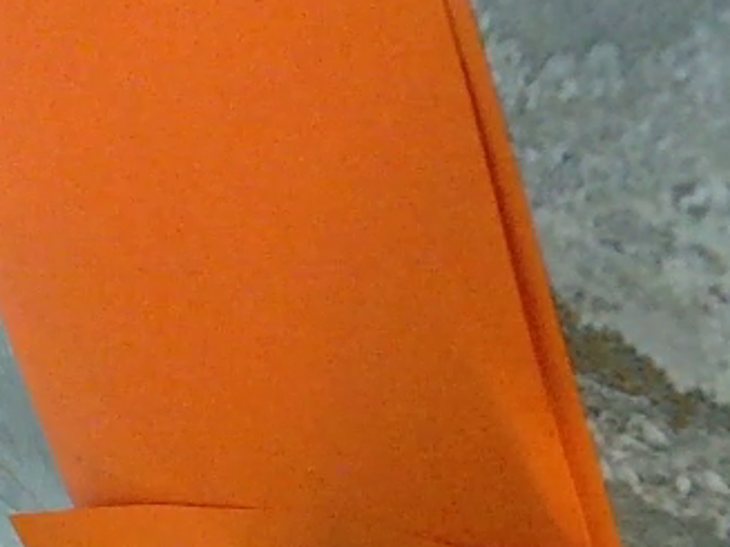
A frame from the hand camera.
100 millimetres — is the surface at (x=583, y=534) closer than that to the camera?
Yes
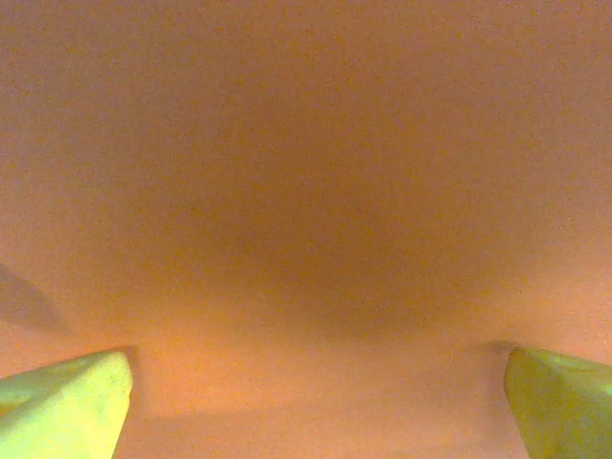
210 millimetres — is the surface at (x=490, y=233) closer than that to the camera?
Yes
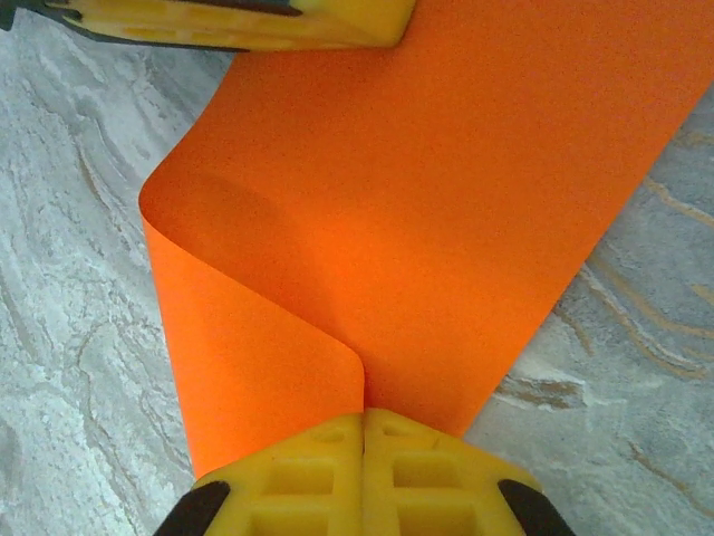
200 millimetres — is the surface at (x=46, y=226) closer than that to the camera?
Yes
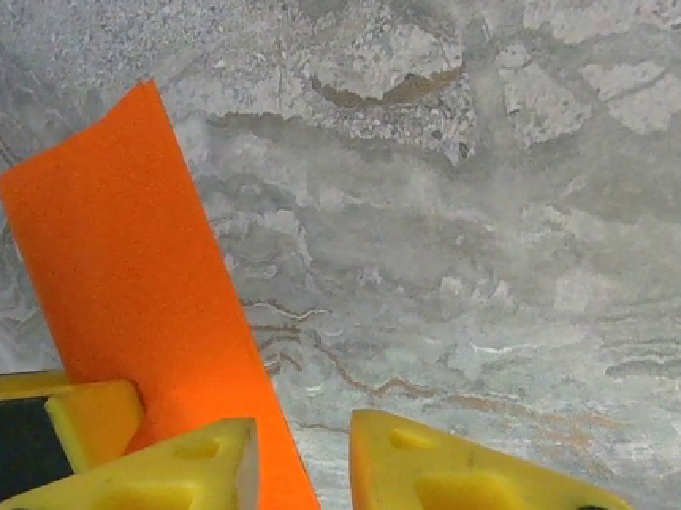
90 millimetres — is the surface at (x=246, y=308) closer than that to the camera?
No
